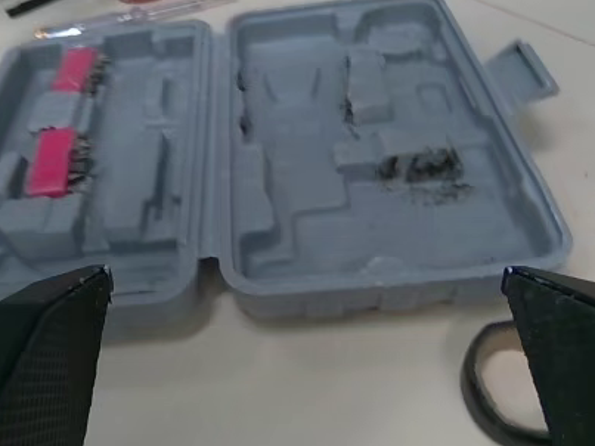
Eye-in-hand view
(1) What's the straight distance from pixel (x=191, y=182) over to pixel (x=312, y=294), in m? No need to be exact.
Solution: Close to 0.07 m.
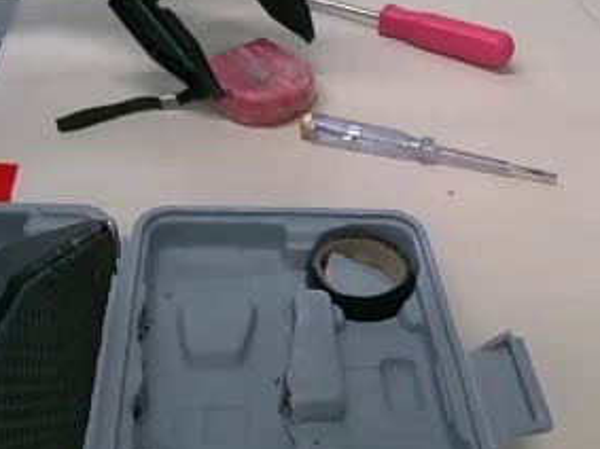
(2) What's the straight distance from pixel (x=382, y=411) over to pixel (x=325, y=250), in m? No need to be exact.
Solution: Close to 0.08 m.
